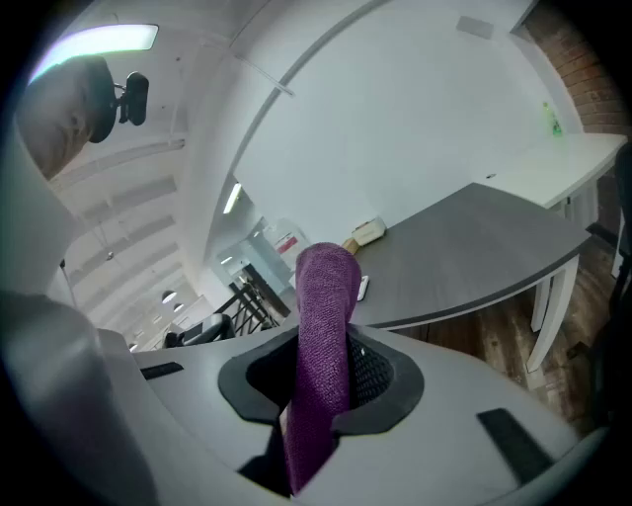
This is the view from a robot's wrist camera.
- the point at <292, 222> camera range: 133.6 cm.
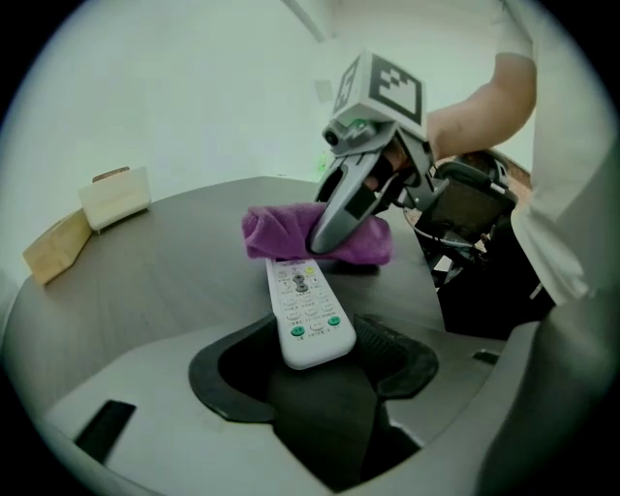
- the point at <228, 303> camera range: 11.8 cm.
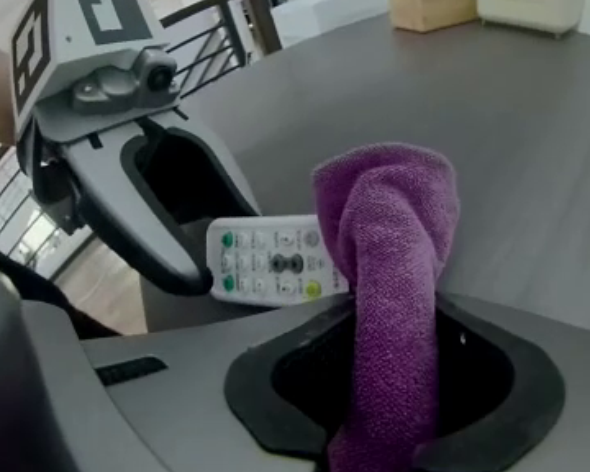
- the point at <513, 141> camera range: 13.2 cm.
